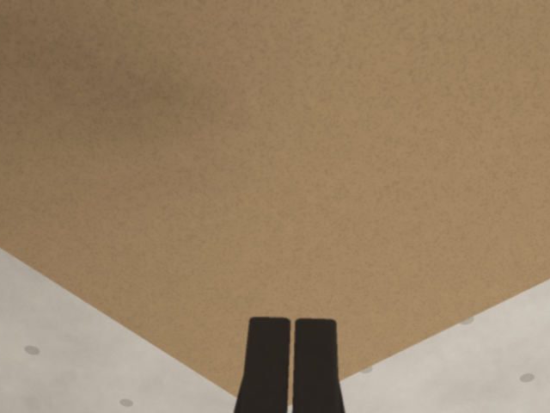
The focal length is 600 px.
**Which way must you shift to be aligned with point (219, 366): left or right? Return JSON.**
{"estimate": "left"}

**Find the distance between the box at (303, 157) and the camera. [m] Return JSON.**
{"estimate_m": 0.197}

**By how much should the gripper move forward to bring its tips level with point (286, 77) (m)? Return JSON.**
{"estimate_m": 0.076}

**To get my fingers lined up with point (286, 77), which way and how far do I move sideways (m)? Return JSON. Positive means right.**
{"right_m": -0.003}

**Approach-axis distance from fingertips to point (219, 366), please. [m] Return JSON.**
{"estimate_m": 0.075}

